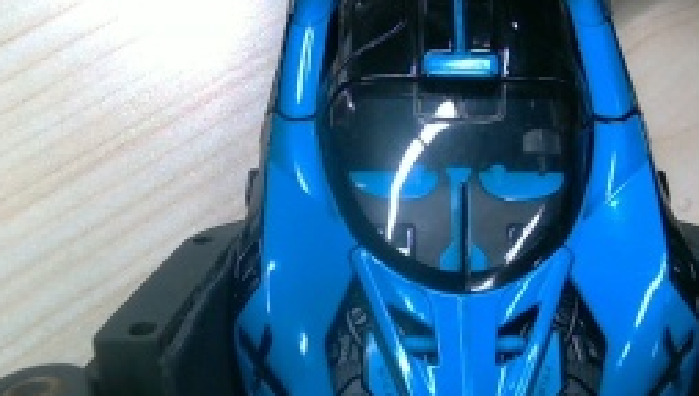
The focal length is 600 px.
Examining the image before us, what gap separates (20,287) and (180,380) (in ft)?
0.22

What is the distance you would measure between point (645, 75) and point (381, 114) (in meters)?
0.08

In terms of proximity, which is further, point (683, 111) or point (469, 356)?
point (683, 111)

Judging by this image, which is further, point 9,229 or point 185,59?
point 185,59

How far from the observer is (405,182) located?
0.08 metres

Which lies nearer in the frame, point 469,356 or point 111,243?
point 469,356

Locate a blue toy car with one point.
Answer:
(460, 235)

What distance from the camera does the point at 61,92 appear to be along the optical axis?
142 millimetres

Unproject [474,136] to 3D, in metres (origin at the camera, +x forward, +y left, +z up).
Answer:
(0.082, -0.017, 0.008)

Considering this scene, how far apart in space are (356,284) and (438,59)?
1.30 inches

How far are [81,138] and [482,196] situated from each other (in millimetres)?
94

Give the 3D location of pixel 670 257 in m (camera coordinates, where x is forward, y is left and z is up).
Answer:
(0.073, -0.041, -0.008)

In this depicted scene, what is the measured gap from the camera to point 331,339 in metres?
0.07

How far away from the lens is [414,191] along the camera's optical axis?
81 mm

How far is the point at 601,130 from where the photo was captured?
0.280 feet

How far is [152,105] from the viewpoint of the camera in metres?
0.14

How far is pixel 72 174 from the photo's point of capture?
0.13 m

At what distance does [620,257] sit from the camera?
7.4cm
